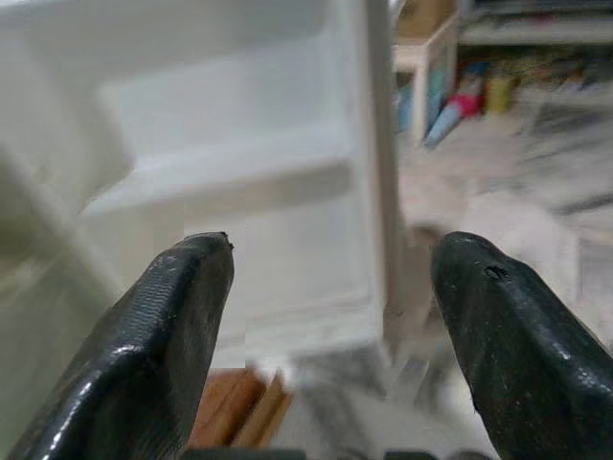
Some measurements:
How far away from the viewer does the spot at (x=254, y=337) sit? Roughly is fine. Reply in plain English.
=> The spot at (x=254, y=337) sits about 67 cm away.
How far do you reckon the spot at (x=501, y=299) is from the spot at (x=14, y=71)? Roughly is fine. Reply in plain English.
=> Around 47 cm, point to point.
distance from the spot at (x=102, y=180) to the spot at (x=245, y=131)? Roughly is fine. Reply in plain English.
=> Around 18 cm, point to point.
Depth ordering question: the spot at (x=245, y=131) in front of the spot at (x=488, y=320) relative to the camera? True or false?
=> false
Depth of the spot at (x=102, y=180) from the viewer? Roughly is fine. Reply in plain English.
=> It's roughly 47 cm from the lens.
